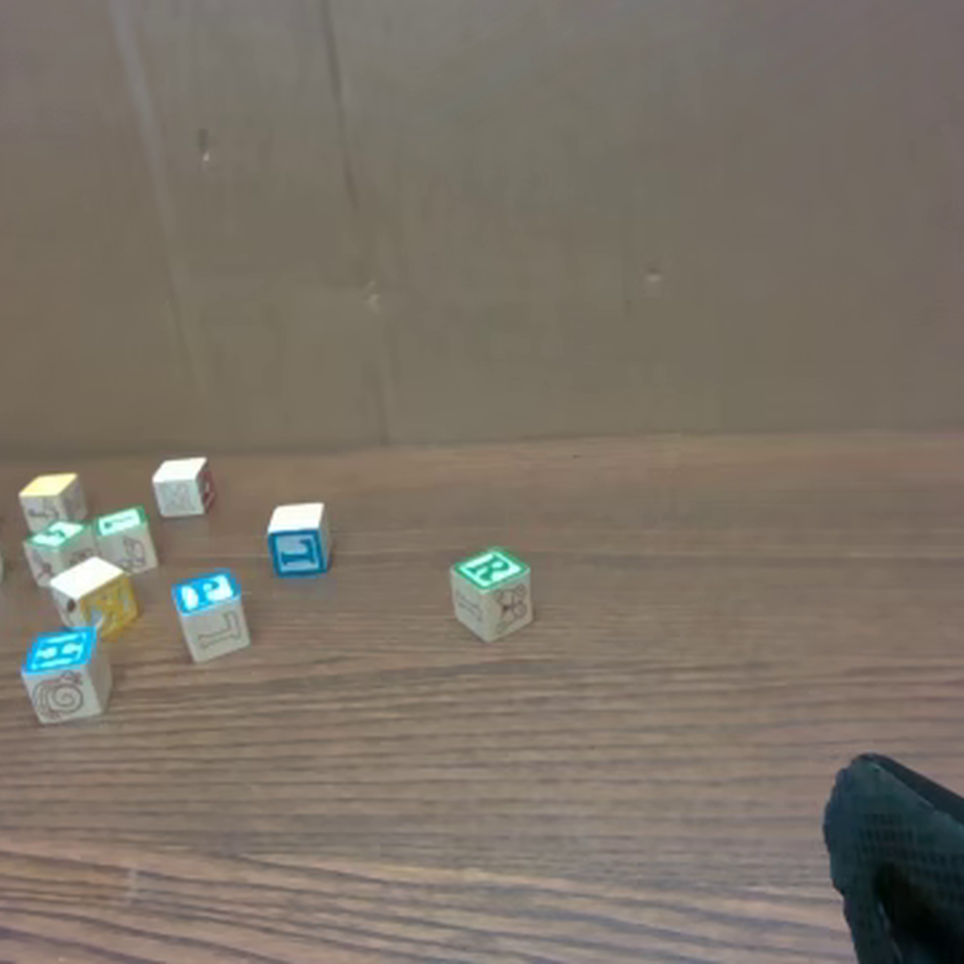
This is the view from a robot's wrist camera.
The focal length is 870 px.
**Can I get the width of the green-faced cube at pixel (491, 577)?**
3.8 cm

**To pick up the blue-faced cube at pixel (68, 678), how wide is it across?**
3.6 cm

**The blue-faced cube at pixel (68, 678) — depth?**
39.3 cm

